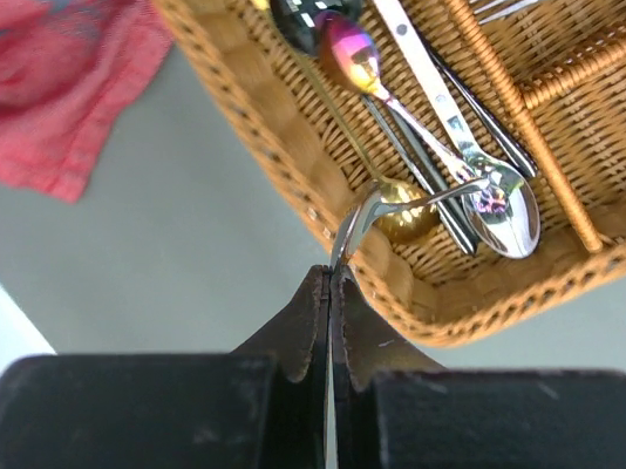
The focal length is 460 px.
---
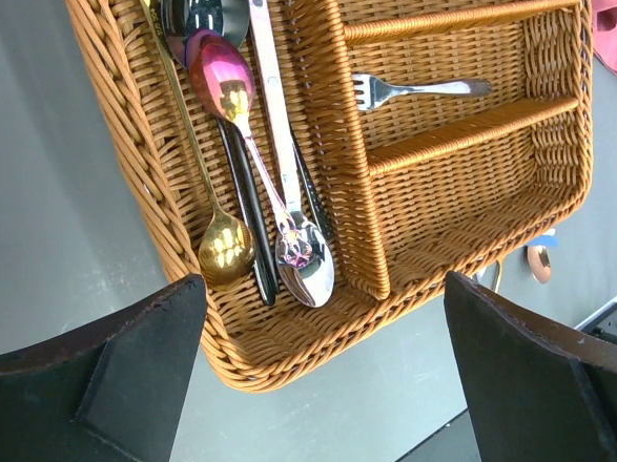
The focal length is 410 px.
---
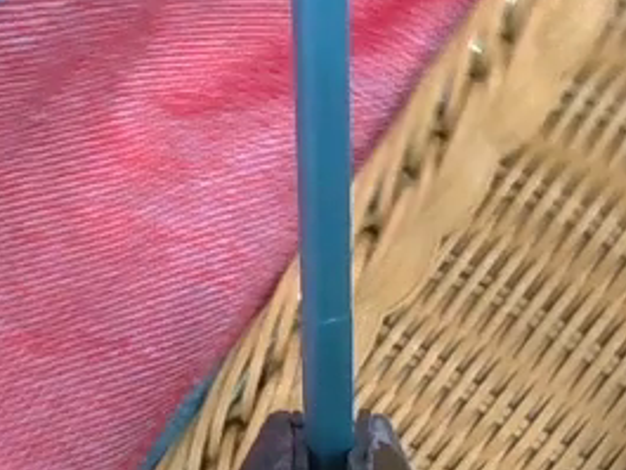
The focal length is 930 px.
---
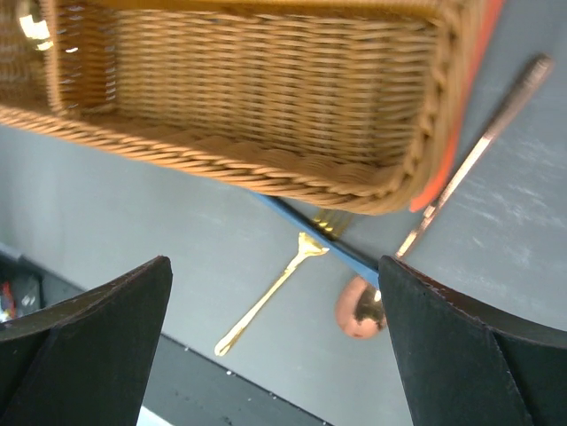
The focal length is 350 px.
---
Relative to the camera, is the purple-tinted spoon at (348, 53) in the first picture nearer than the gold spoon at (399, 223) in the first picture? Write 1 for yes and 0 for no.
1
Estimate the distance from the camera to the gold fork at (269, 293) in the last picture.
30.1 cm
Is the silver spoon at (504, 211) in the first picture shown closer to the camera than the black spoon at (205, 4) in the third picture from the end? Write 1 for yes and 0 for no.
0
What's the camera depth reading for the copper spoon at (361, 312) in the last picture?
25.0 cm
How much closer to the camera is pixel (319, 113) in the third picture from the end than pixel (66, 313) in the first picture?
16.5 cm
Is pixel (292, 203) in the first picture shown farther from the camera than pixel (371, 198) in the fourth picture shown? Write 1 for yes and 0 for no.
1
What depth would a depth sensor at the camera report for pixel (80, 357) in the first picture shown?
3.6 cm
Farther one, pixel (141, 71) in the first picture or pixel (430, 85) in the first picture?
pixel (141, 71) in the first picture
